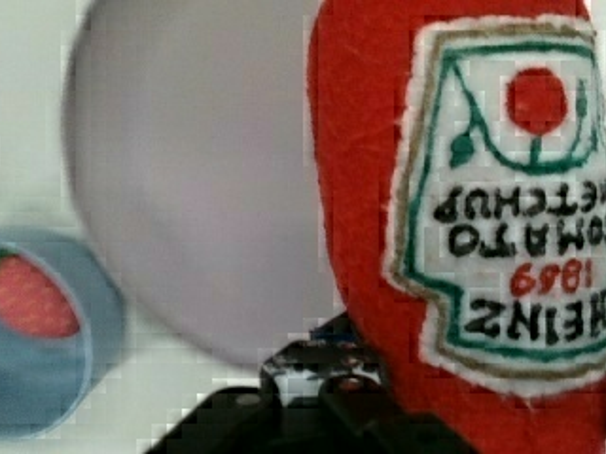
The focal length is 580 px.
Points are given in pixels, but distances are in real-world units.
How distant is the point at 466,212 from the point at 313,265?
0.193m

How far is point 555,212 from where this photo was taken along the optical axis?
4.47 inches

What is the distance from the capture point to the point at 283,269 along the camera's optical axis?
0.305 meters

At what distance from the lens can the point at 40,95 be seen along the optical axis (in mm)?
330

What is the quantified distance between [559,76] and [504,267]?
0.128 feet

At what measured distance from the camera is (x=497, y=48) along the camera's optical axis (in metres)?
0.109

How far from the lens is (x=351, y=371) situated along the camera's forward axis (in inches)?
4.49

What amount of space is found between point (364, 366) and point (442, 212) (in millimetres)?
35

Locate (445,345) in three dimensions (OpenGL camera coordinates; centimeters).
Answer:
(3.0, -2.5, -12.1)

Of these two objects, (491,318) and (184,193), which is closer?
(491,318)

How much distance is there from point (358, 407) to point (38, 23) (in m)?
0.307

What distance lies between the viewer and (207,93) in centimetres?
30.7

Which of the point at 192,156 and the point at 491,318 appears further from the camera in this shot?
the point at 192,156

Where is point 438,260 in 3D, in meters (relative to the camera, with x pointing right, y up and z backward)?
(0.028, -0.007, -0.118)

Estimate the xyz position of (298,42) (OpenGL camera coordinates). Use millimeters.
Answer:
(-2, 95, -302)

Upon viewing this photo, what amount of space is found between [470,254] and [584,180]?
2.7cm

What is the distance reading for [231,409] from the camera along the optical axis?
10.1cm

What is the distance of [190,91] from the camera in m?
0.307

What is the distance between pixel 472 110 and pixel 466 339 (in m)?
0.047

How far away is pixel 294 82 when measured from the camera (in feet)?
0.996

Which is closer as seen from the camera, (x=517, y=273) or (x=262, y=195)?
(x=517, y=273)
